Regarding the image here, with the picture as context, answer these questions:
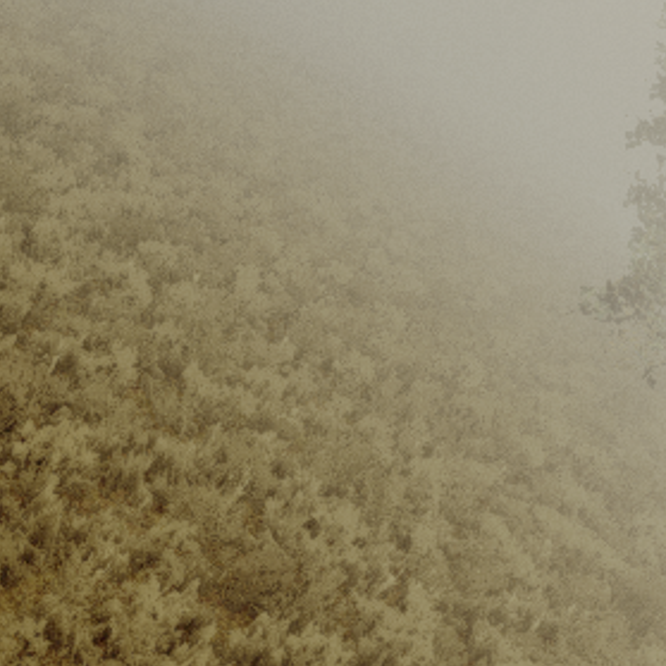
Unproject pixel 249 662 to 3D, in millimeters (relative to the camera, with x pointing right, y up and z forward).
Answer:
(-629, -2485, 5659)

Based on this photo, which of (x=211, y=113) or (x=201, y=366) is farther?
(x=211, y=113)

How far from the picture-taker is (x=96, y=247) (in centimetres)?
1012

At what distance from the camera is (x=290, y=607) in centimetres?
601

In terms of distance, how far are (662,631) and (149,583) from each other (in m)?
6.40

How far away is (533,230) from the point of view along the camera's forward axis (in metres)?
29.1

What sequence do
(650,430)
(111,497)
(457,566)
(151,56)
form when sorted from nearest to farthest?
(111,497) → (457,566) → (650,430) → (151,56)

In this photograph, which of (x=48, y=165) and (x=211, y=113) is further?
(x=211, y=113)

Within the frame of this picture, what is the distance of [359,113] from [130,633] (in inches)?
1056

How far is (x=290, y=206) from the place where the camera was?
50.9 ft

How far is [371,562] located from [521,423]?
554 centimetres

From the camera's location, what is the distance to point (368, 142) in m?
25.5

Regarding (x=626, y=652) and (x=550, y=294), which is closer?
(x=626, y=652)

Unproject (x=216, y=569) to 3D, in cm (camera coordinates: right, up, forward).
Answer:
(-92, -186, 593)

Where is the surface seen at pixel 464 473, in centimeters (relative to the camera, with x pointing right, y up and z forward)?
(165, -178, 958)

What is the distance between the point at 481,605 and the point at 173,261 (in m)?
5.68

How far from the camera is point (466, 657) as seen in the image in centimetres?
661

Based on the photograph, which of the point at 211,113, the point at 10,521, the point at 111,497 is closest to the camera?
the point at 10,521

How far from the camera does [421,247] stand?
1791cm
